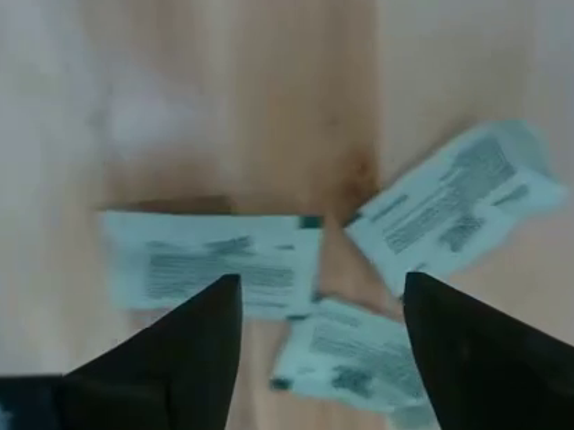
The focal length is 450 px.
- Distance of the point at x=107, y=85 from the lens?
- approximately 11.7 centimetres
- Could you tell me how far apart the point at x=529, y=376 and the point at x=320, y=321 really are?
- approximately 7.6 centimetres
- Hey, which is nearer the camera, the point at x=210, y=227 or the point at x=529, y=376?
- the point at x=529, y=376
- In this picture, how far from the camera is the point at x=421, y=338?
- approximately 9.5 centimetres
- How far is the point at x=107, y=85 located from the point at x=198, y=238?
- approximately 4.7 centimetres
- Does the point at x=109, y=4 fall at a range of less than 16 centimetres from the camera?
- yes
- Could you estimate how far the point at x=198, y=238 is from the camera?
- approximately 12.5 centimetres
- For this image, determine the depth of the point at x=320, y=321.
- approximately 13.2 centimetres
